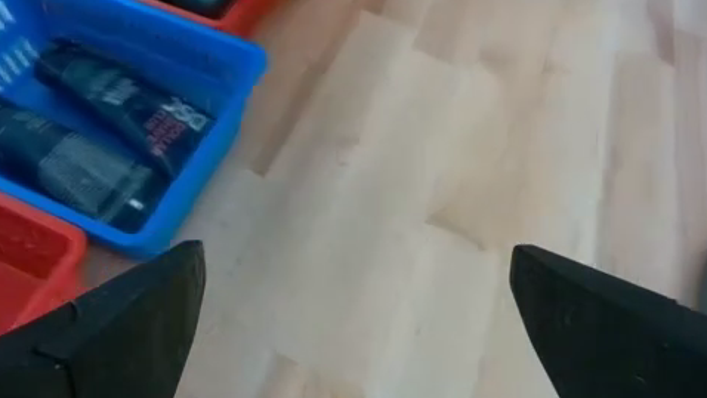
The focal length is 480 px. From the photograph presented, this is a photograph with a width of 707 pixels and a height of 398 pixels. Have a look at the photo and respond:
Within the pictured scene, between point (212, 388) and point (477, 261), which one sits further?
point (477, 261)

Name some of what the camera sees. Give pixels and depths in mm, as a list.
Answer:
- blue basket (194, 162): 186 mm

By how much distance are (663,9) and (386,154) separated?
30.1cm

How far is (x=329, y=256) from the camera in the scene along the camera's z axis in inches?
9.40

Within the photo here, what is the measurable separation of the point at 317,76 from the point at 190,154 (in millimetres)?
99

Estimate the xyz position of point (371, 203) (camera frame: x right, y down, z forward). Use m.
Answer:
(0.009, 0.002, 0.259)

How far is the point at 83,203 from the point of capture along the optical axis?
8.39 inches

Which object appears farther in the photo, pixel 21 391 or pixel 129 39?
pixel 129 39

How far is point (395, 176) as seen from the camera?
0.27 meters

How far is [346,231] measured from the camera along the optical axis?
248 millimetres

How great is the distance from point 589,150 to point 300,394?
0.23m

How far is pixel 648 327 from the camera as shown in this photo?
7.3cm

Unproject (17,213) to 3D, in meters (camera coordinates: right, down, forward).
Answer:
(-0.122, 0.005, 0.164)

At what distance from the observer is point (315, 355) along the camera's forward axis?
0.702 ft

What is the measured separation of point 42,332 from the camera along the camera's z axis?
0.204 feet

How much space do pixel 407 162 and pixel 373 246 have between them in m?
0.06

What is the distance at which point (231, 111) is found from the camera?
0.20m

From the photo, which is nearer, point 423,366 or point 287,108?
point 423,366
